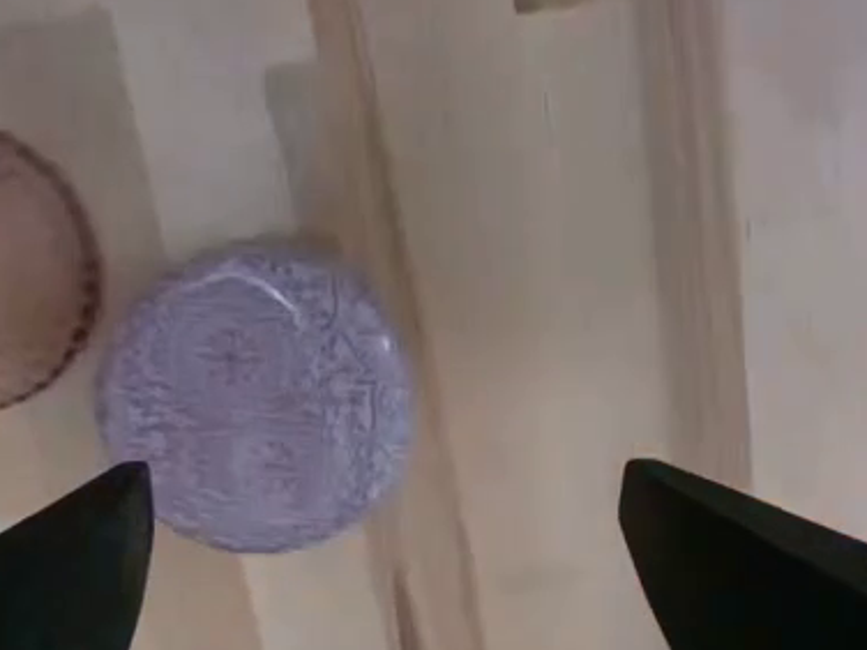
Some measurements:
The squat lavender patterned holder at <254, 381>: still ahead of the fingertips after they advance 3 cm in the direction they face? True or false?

true

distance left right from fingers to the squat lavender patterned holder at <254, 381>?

0.028 m to the left

